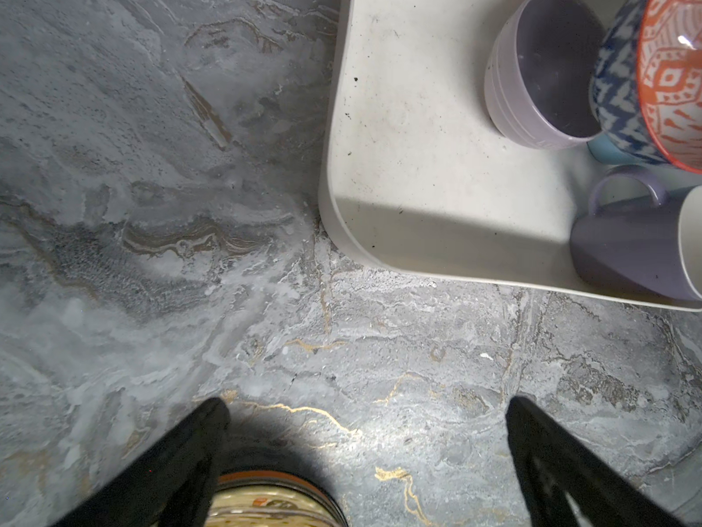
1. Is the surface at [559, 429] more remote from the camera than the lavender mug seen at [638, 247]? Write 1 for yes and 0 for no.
0
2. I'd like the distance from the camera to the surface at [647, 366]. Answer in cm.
32.1 cm or so.
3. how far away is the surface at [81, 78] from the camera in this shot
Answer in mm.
About 187 mm from the camera.
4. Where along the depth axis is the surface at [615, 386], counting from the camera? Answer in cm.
That's 30.5 cm.
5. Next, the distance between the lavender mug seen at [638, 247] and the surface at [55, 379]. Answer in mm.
My estimate is 416 mm.
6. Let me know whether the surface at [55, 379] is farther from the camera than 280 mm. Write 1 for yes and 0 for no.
0
